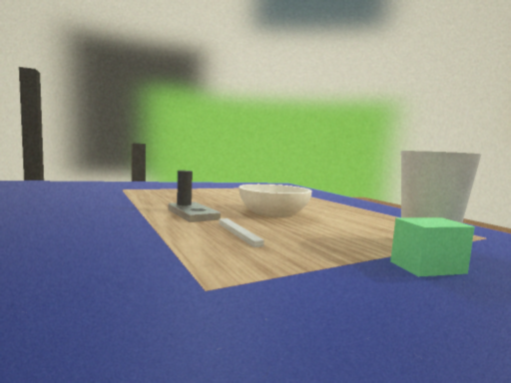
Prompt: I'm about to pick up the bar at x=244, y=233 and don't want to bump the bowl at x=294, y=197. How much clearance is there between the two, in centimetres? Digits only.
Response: 5

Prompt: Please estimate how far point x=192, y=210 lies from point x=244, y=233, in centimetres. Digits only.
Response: 10

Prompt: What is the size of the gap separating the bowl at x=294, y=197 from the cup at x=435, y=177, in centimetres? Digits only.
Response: 12

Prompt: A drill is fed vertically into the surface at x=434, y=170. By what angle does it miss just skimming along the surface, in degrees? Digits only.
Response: 6

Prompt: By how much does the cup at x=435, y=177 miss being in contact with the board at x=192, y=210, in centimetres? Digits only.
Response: 20

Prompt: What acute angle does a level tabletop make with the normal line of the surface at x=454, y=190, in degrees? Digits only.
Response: 6

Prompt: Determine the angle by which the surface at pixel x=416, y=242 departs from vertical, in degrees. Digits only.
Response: 0

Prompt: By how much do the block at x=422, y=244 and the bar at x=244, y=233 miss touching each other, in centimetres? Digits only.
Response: 11

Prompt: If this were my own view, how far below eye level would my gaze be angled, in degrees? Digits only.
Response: 7

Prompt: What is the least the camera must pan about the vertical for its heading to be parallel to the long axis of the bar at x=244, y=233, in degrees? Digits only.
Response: 27

